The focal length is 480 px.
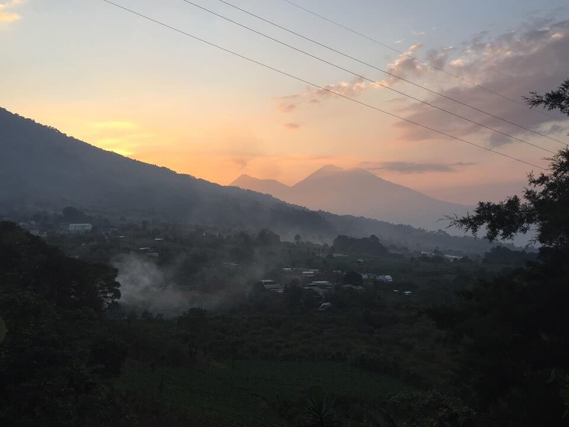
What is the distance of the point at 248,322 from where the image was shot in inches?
2062

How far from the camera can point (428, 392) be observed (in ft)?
48.3

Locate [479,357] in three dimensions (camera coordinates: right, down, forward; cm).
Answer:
(615, 456, 1523)

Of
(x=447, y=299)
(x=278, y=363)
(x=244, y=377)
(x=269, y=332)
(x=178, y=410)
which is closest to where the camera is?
(x=178, y=410)

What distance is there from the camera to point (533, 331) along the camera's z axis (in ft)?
46.0

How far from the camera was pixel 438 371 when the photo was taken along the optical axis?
3462 centimetres

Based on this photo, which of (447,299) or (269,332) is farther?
(447,299)

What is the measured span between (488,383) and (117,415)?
11.8 meters

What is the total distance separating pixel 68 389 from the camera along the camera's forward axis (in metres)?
12.3

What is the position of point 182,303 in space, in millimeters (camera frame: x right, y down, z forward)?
(-13804, 12275, 65500)

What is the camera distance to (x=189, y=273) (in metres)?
77.6

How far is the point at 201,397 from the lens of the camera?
2427 cm

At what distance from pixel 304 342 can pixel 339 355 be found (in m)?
5.67

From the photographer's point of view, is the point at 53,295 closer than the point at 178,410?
No

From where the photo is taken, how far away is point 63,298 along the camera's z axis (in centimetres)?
3666

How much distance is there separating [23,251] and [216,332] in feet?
60.6

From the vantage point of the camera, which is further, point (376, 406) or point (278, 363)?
point (278, 363)

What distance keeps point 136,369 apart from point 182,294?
1657 inches

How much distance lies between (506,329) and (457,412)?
3327 mm

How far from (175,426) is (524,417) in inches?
452

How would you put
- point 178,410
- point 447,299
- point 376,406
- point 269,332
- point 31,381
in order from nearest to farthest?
point 31,381, point 178,410, point 376,406, point 269,332, point 447,299

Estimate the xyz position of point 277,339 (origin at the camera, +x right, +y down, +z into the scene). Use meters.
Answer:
(-0.64, 11.83, 45.31)

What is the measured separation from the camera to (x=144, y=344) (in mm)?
32938
